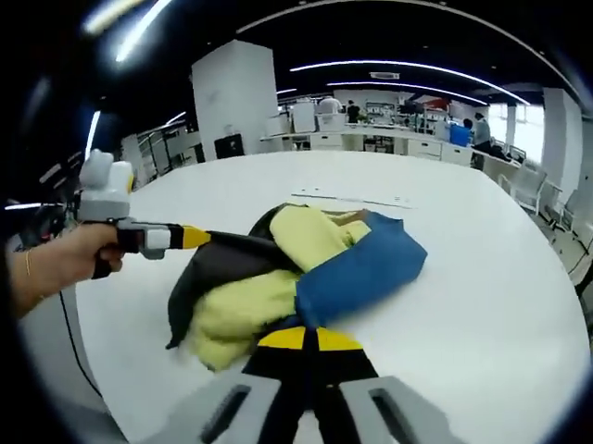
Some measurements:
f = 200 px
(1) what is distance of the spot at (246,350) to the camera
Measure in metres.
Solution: Approximately 0.15 metres
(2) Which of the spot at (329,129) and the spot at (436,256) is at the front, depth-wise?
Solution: The spot at (436,256)
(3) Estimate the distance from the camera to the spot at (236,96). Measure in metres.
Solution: Approximately 2.13 metres
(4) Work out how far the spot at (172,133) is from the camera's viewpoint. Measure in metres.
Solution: Approximately 4.21 metres
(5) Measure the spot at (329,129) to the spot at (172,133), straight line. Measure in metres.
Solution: Approximately 5.10 metres
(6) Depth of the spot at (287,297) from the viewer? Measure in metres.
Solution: Approximately 0.18 metres
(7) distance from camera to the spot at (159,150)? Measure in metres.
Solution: Approximately 4.18 metres
